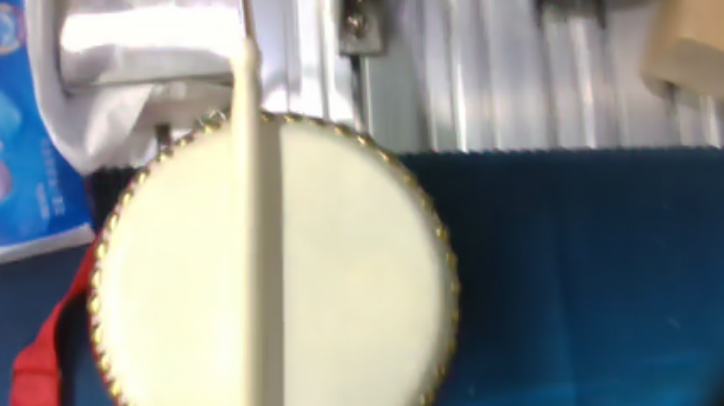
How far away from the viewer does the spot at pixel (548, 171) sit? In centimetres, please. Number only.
47.2
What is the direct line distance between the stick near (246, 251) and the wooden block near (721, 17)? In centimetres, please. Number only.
29.9
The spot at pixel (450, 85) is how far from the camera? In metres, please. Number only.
0.478
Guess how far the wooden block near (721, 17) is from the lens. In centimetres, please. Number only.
43.8
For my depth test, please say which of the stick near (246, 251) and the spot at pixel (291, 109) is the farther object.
spot at pixel (291, 109)
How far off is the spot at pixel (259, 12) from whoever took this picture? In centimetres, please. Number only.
47.2
